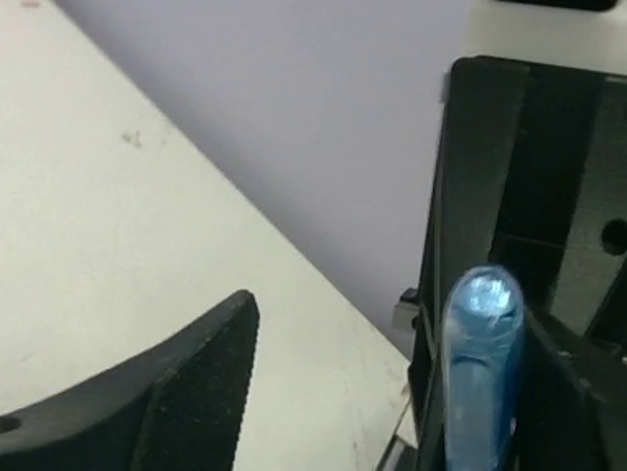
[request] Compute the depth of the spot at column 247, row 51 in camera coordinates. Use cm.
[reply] 84.9 centimetres.
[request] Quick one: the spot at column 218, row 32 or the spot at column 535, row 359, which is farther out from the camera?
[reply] The spot at column 218, row 32.
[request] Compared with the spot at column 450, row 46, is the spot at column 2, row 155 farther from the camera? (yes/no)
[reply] No.
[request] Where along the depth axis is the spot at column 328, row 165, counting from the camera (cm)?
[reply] 84.5 centimetres.
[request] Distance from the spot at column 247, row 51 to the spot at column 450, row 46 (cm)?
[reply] 26.6 centimetres.
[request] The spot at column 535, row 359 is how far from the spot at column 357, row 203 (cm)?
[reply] 73.5 centimetres.
